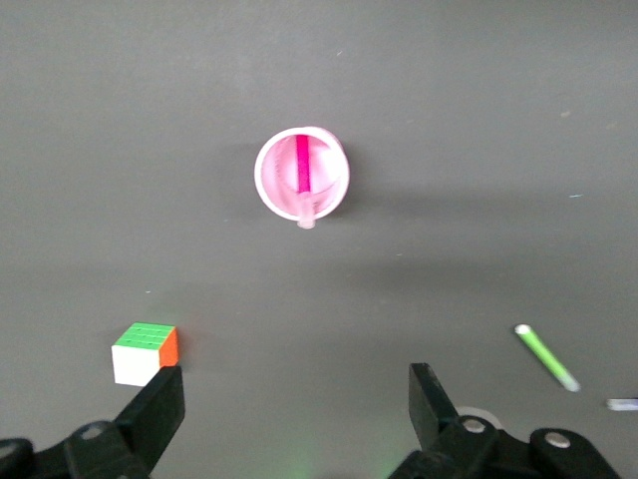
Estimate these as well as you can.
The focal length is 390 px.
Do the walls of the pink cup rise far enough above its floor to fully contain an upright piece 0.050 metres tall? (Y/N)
Y

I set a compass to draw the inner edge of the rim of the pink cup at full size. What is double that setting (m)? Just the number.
0.083

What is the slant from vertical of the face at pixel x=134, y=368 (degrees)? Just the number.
89

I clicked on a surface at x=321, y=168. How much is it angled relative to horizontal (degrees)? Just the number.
4

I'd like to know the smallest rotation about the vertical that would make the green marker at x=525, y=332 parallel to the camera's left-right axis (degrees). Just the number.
46

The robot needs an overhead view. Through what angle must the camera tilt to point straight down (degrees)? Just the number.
19

